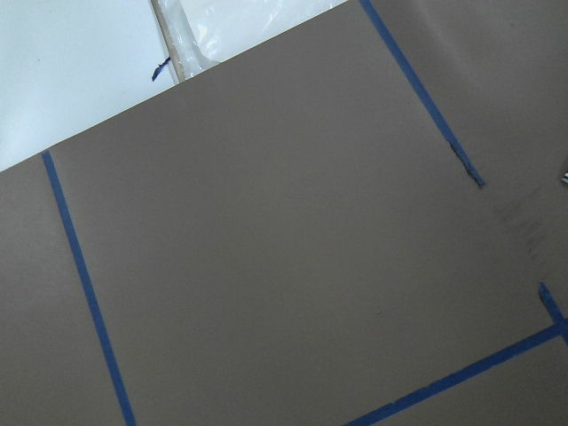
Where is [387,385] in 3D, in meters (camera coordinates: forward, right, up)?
(0.379, 0.095, -0.156)

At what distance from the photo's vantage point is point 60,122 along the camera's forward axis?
0.595 meters

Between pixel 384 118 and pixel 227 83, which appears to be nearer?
pixel 384 118

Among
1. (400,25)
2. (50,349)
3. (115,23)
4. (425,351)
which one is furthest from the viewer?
(115,23)

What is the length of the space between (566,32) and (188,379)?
526 millimetres

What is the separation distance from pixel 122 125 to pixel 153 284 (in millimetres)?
187

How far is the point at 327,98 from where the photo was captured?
0.448 meters

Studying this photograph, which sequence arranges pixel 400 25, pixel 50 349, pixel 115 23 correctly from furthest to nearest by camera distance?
1. pixel 115 23
2. pixel 400 25
3. pixel 50 349

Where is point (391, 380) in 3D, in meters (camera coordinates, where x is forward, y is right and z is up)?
(0.380, 0.099, -0.152)

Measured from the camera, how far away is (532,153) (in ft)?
1.338

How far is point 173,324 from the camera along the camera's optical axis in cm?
41.6

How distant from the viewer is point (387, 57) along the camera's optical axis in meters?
0.450

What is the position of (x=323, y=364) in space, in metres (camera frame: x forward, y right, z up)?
(0.390, 0.037, -0.141)

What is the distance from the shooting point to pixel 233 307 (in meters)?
0.412

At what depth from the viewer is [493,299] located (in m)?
0.384

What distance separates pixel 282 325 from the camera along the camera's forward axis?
402mm

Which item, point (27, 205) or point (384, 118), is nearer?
point (384, 118)

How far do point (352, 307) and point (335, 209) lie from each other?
9.9 centimetres

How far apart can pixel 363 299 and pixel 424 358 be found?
0.075 metres

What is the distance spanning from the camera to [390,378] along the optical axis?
0.380 meters

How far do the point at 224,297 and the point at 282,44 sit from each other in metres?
0.288

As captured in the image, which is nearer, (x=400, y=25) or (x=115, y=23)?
(x=400, y=25)

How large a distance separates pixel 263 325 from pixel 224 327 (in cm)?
3.8
